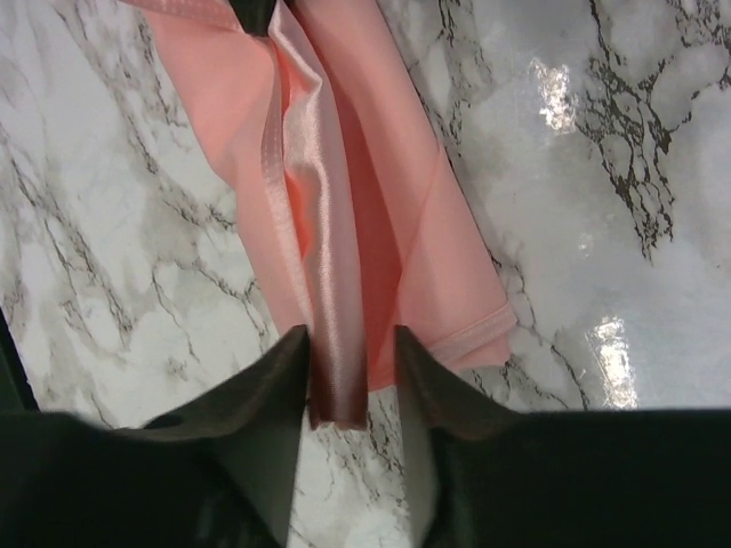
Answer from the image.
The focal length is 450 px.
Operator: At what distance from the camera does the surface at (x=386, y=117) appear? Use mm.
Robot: That's 163 millimeters.
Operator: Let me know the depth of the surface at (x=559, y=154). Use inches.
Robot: Depth: 6 inches.
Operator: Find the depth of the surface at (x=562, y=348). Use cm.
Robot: Estimated at 17 centimeters.
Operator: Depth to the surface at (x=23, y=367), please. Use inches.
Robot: 12 inches, roughly.
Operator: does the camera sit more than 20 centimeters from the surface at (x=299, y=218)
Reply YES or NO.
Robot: NO
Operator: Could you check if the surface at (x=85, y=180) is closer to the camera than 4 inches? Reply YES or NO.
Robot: NO
